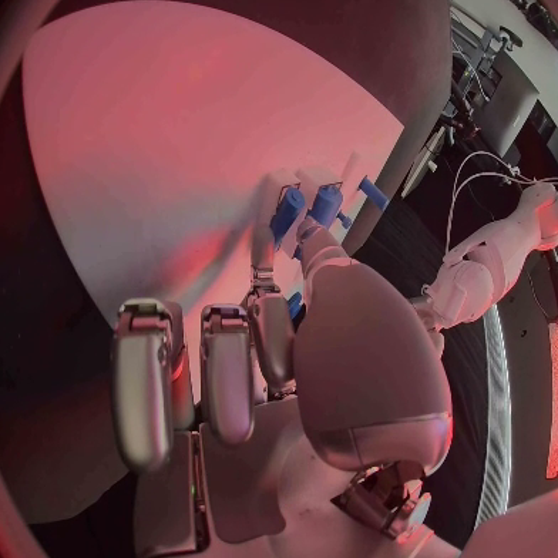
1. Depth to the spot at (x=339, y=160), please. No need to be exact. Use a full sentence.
The distance from the camera to the spot at (x=339, y=160) is 7 inches.
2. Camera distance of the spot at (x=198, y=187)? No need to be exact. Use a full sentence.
Measured from the camera, the spot at (x=198, y=187) is 3 inches away.
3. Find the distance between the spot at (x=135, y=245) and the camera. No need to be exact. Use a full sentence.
The spot at (x=135, y=245) sits 3 inches from the camera.
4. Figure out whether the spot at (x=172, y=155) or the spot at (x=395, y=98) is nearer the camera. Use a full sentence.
Looking at the spot at (x=395, y=98) and the spot at (x=172, y=155), the camera sits closer to the spot at (x=172, y=155).
